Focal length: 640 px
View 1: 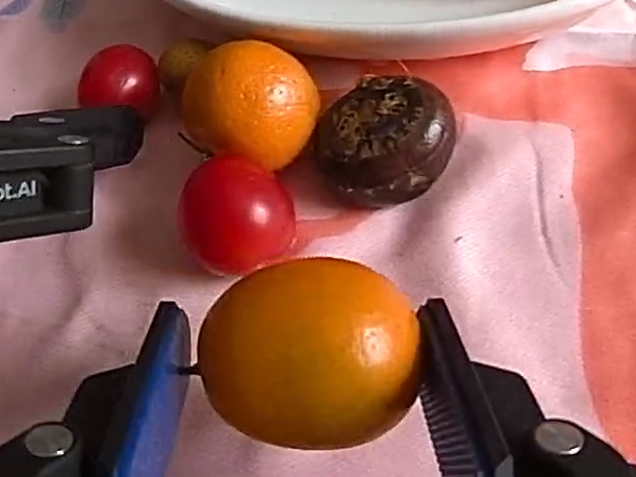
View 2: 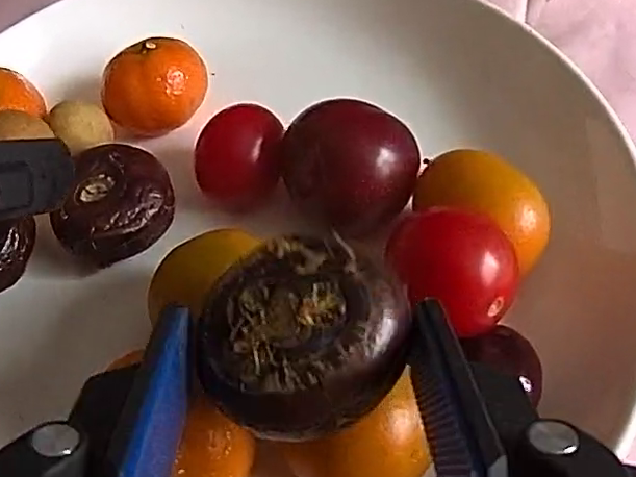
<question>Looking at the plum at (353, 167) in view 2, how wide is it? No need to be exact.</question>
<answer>4 centimetres.</answer>
